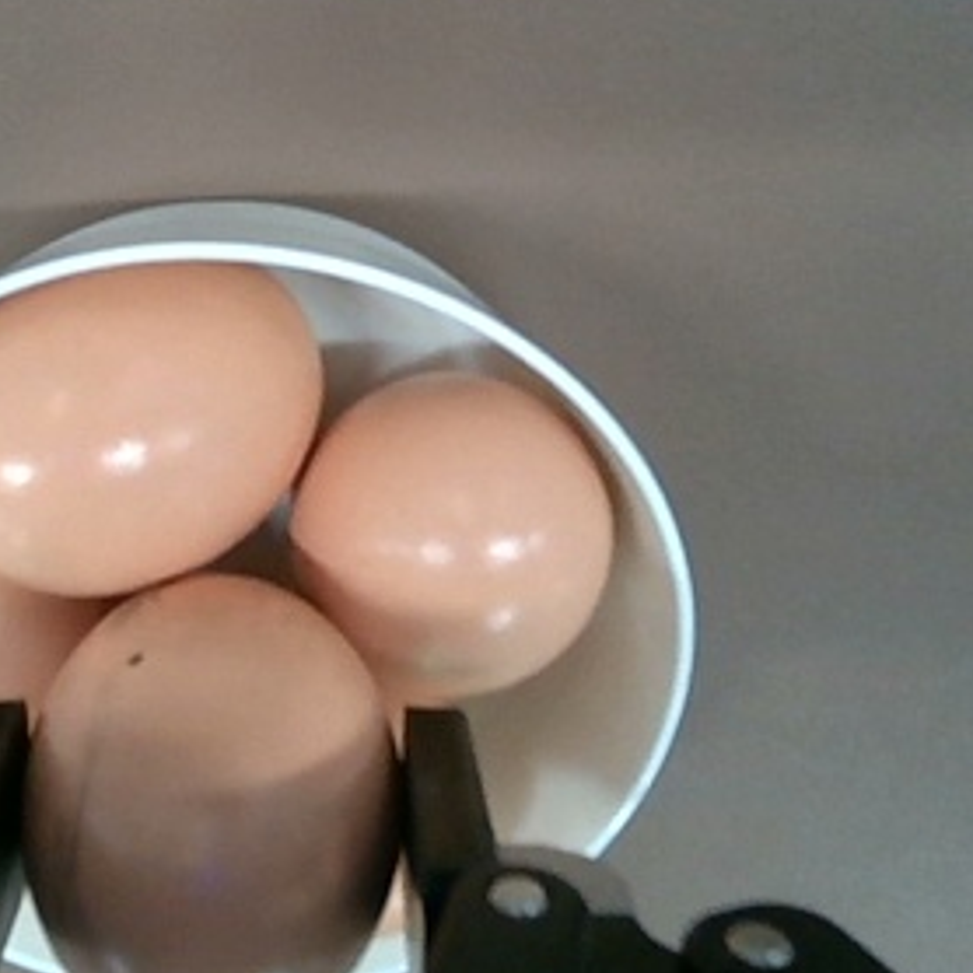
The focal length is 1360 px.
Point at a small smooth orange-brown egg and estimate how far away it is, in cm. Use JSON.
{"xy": [453, 509], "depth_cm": 15.9}
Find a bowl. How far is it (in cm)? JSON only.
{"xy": [575, 740], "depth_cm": 18.1}
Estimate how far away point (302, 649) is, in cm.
15.0
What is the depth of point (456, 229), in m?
0.192
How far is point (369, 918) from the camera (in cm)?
14.0
